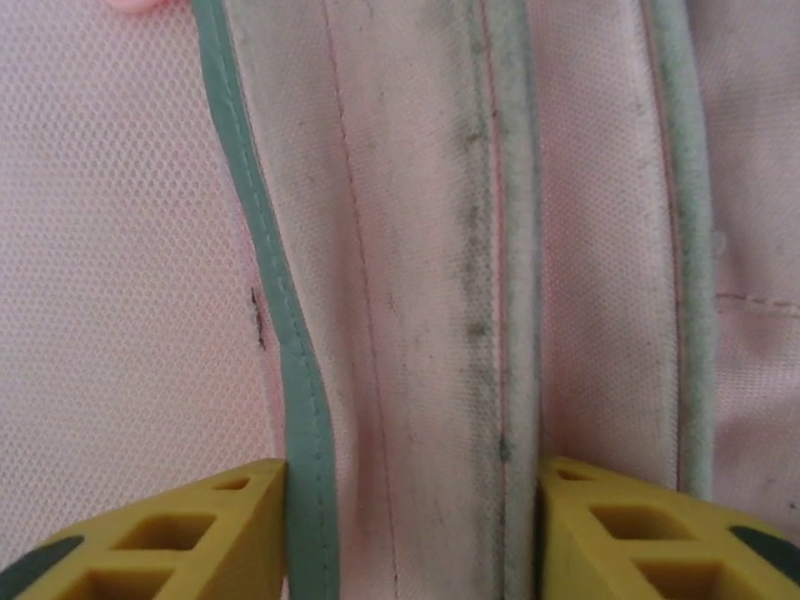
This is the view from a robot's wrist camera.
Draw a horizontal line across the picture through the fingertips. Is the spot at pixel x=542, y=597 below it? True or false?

True

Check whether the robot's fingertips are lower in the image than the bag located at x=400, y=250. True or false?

True

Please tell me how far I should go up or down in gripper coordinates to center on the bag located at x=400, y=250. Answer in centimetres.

Up: 4.2 cm

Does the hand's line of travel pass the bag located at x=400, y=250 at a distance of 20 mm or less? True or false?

False

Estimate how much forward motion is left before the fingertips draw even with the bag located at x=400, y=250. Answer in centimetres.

0.9 cm

